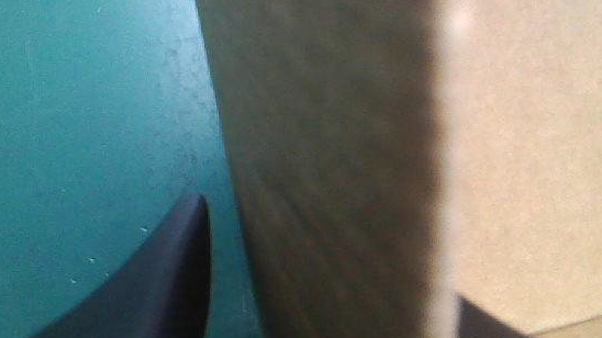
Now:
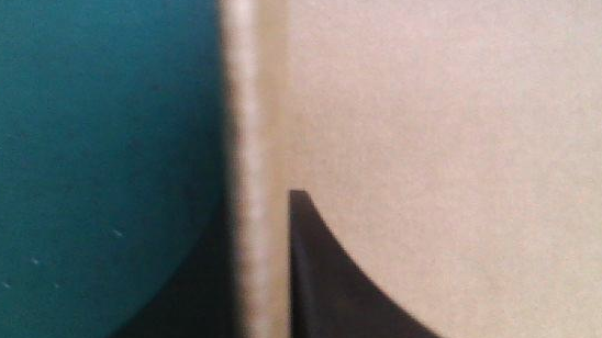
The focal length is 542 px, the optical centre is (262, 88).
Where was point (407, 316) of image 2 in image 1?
on the gripper
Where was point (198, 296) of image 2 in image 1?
on the gripper
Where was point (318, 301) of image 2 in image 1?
on the gripper
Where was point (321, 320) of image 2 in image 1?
on the gripper
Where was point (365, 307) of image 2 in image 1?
on the gripper
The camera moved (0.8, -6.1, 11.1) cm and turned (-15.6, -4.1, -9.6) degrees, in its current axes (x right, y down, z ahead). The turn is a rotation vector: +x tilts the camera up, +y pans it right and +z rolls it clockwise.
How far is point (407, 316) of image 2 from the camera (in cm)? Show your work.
Same point in image 1: it moves with the camera, so can't triangulate
Depth by eye: about 7.2 cm
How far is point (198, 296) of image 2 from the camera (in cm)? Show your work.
Same point in image 1: it moves with the camera, so can't triangulate
Depth by eye: about 7.7 cm
